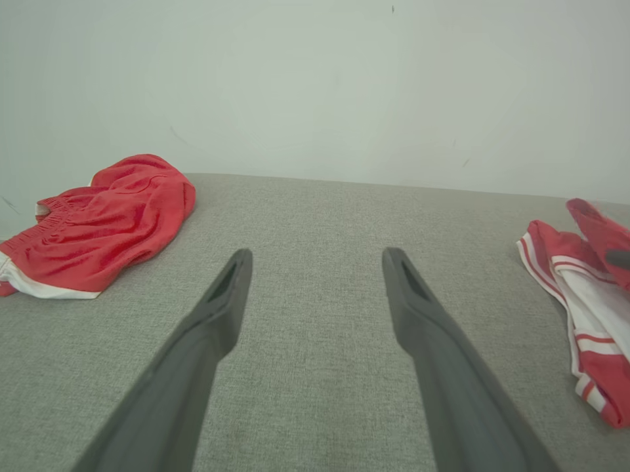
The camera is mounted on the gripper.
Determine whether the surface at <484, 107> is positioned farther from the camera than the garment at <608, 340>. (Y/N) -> Y
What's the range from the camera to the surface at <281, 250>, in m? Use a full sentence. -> Along the camera's viewing axis, the surface at <281, 250> is 0.305 m out.
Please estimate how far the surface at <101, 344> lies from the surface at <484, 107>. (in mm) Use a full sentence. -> The straight-line distance between the surface at <101, 344> and the surface at <484, 107> is 662 mm.
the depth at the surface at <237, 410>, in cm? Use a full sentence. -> In this image, the depth of the surface at <237, 410> is roughly 18.4 cm.
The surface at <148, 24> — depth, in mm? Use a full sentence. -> The z-distance from the camera to the surface at <148, 24> is 549 mm.
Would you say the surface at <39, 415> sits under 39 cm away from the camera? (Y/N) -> Y
